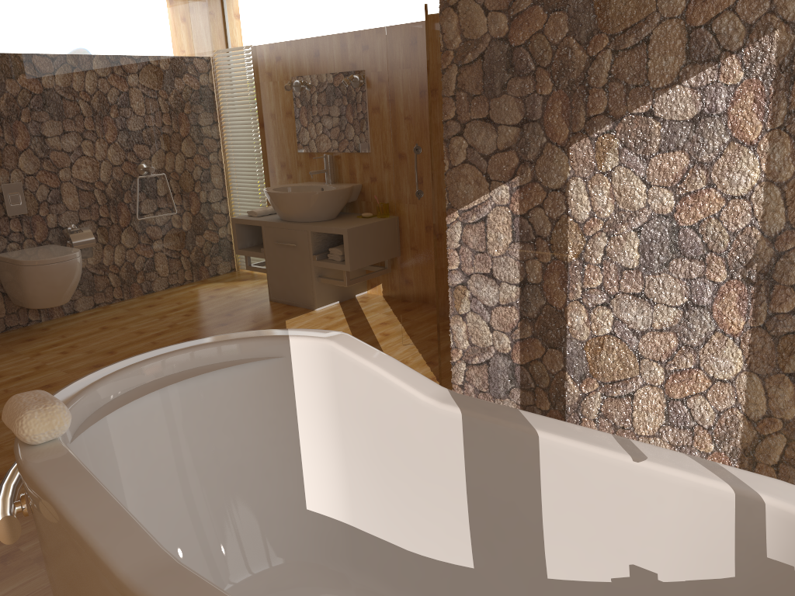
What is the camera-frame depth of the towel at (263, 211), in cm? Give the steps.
Edges: (247, 214), (274, 209)
Physical span parallel to the image plane ≈ 19.7 cm
Span in pixels = √((274 - 247)² + (214 - 209)²) = 27 px
Focal length ≈ 690 px
Distance = focal length · physical span / span in pixels = 690 · 19.7 / 27 = 503.4 cm
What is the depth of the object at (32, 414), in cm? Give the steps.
Edges: (2, 417), (71, 417)
Physical span parallel to the image plane ≈ 13.8 cm
Span in pixels = 71 - 2 = 69 px
Distance = focal length · physical span / span in pixels = 690 · 13.8 / 69 = 138.0 cm
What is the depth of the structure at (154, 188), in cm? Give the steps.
Edges: (144, 162), (144, 220)
Physical span parallel to the image plane ≈ 41.5 cm
Span in pixels = 220 - 162 = 58 px
Distance = focal length · physical span / span in pixels = 690 · 41.5 / 58 = 493.7 cm
